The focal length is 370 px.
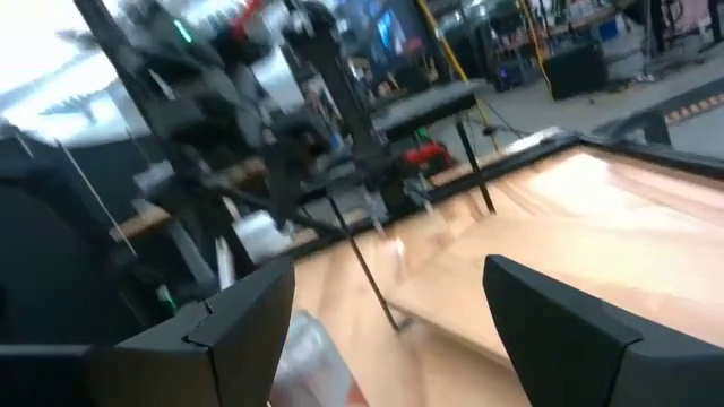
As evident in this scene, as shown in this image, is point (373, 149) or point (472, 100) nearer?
point (373, 149)

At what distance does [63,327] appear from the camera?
0.624 m

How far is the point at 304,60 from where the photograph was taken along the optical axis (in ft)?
2.135

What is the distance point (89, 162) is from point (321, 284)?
8.546 ft

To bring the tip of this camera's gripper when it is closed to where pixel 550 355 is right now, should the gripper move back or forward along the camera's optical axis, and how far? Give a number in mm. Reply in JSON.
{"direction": "back", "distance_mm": 34}

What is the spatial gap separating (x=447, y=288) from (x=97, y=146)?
2.944m

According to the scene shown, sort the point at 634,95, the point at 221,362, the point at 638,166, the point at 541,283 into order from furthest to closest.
the point at 634,95
the point at 638,166
the point at 541,283
the point at 221,362

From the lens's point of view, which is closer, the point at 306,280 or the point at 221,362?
the point at 221,362

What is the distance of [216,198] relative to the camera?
0.389 m

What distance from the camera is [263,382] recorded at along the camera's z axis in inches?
3.21

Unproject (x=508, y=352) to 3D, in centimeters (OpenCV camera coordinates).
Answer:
(3.7, 3.7, 9.3)

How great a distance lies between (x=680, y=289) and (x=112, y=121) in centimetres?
333.2

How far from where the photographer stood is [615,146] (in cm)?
57.0

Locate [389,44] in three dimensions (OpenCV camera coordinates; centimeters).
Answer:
(9.7, -55.7, 126.5)

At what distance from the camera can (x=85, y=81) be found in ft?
8.664

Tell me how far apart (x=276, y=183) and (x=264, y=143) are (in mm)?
39

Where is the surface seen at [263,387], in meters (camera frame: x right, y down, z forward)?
(-0.022, 0.041, 0.082)

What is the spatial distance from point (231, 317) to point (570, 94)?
423.1 cm

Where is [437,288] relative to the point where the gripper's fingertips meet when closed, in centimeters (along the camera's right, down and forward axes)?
(6.8, 6.8, 27.1)

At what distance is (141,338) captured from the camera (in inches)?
2.40

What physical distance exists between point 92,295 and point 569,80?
404.9 centimetres

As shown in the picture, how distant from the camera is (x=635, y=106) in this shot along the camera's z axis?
2.683m

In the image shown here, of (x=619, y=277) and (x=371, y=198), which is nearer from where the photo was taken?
(x=619, y=277)

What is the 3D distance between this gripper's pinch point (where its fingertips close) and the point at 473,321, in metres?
0.235

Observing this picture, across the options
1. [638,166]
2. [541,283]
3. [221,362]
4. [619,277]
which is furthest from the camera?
[638,166]

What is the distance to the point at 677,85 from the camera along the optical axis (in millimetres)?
2748

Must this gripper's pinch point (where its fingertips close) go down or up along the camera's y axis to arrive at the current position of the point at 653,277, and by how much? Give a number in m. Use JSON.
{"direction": "down", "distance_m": 0.035}
